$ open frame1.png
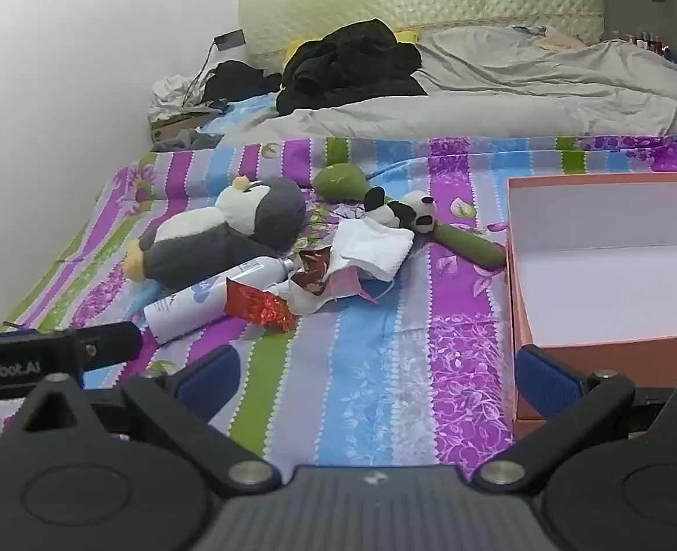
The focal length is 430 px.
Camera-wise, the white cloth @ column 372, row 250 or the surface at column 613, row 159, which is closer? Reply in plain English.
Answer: Between the surface at column 613, row 159 and the white cloth @ column 372, row 250, the nearer to the camera turns out to be the white cloth @ column 372, row 250.
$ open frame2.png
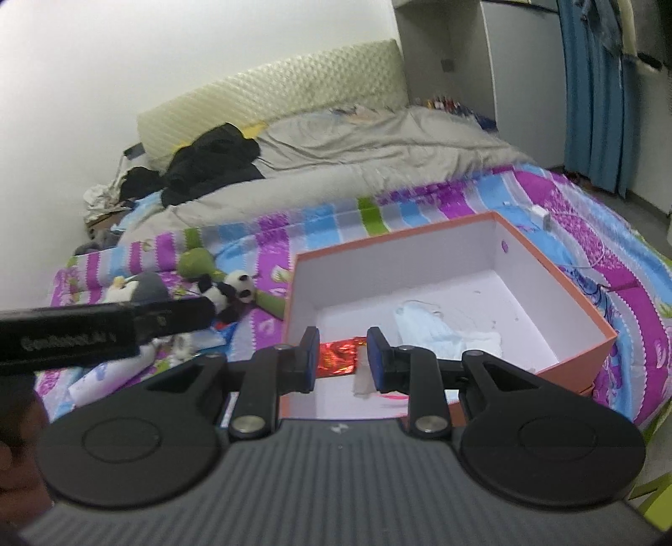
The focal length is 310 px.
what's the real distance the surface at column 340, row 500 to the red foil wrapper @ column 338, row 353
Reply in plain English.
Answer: The estimated distance from the red foil wrapper @ column 338, row 353 to the surface at column 340, row 500 is 15.6 inches.
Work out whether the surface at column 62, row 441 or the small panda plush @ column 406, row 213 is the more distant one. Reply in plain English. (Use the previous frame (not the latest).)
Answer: Looking at the surface at column 62, row 441 and the small panda plush @ column 406, row 213, the one further back is the small panda plush @ column 406, row 213.
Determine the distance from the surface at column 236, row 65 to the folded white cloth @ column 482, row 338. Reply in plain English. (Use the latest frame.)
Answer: The real-world distance between the surface at column 236, row 65 and the folded white cloth @ column 482, row 338 is approximately 81.2 inches.
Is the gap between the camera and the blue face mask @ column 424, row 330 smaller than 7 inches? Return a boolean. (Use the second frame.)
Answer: False
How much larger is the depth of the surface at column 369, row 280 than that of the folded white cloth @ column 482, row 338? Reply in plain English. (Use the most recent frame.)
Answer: Taking the folded white cloth @ column 482, row 338 as the reference, the surface at column 369, row 280 is farther away by 4.9 inches.
